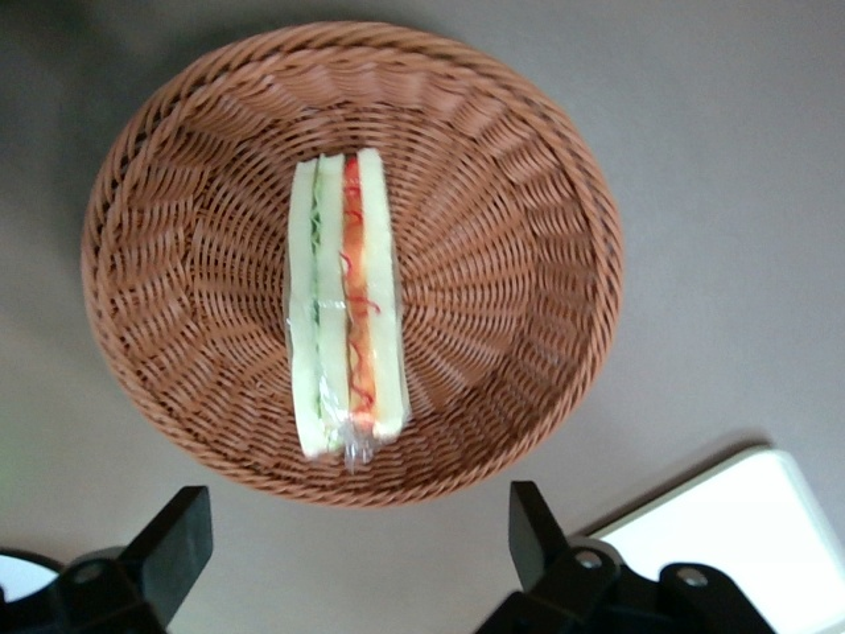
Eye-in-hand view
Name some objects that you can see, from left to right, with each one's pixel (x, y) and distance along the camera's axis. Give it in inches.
wrapped sandwich: [343, 320], 9.6 in
brown wicker basket: [508, 234], 12.3 in
white rectangular object: [754, 517], 19.2 in

